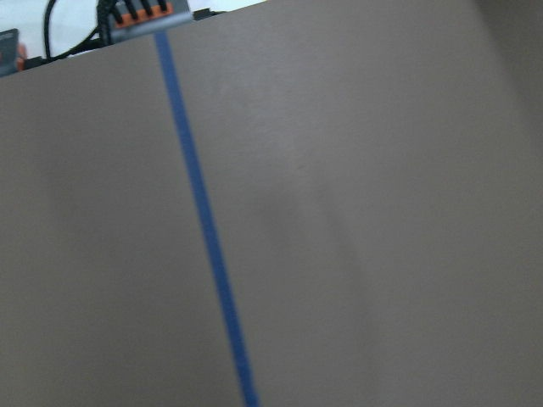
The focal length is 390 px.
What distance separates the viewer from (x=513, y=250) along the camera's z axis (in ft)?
0.911

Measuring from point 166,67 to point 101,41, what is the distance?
78mm

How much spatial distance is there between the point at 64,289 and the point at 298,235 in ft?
0.544

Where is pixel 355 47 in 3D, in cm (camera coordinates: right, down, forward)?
(6.4, -12.1, 30.5)

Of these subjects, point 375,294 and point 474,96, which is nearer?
point 375,294

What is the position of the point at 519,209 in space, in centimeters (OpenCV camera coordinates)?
(17.9, 0.6, 28.3)

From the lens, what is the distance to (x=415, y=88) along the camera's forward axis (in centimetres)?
29.9

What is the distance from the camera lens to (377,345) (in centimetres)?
26.5

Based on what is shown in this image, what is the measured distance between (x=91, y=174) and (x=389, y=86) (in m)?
0.231

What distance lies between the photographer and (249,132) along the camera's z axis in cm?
29.1

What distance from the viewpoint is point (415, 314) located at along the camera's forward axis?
269 mm

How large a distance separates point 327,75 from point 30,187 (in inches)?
9.20

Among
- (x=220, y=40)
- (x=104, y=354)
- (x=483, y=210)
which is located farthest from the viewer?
(x=220, y=40)

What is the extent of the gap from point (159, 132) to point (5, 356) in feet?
0.605

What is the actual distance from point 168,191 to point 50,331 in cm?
12.3

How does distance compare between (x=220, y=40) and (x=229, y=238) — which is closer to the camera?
(x=229, y=238)

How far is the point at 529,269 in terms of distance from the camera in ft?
0.904

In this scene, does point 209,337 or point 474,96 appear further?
point 474,96

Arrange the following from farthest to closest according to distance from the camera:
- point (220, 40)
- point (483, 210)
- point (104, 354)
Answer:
1. point (220, 40)
2. point (483, 210)
3. point (104, 354)

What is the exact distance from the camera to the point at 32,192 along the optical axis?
28.1 centimetres

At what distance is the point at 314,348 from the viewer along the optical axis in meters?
0.264

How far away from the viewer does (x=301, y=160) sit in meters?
0.288

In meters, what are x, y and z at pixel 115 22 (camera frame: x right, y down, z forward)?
(-0.135, -0.155, 0.337)
